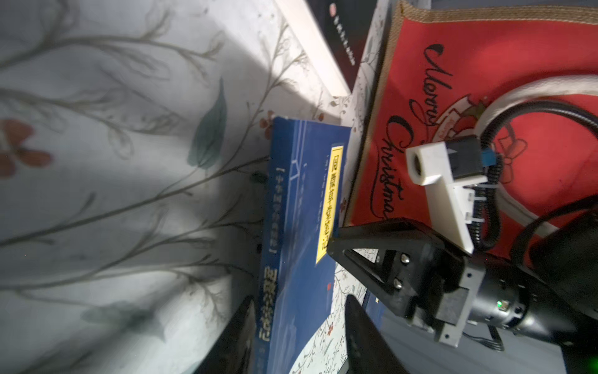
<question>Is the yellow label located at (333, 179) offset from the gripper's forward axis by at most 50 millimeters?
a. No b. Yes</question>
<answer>b.</answer>
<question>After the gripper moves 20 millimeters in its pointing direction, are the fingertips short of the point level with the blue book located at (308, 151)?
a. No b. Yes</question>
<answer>b.</answer>
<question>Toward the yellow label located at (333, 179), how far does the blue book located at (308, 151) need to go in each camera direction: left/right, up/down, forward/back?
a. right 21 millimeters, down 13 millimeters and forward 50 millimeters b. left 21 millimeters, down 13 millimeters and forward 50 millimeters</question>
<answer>a.</answer>
